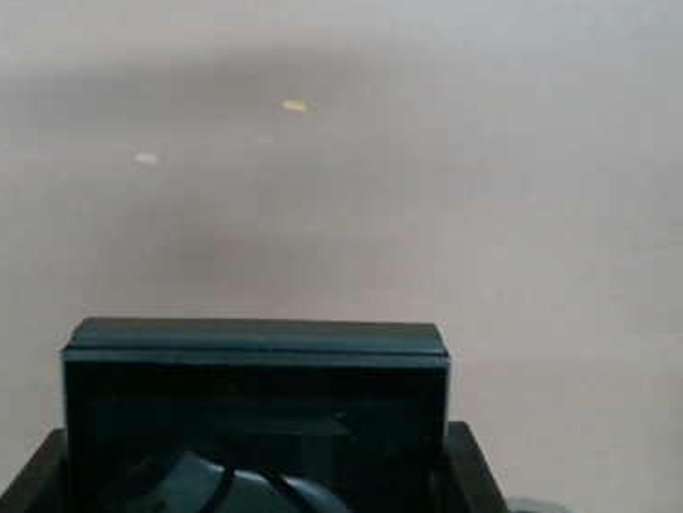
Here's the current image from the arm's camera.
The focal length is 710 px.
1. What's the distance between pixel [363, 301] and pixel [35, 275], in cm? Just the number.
18.0
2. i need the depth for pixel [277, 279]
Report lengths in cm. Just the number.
37.5
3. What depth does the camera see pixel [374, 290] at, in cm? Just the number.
37.4
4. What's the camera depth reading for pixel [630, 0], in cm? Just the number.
31.7
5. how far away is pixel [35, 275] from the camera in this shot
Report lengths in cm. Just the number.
38.3
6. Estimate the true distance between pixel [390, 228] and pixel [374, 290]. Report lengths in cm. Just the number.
3.5
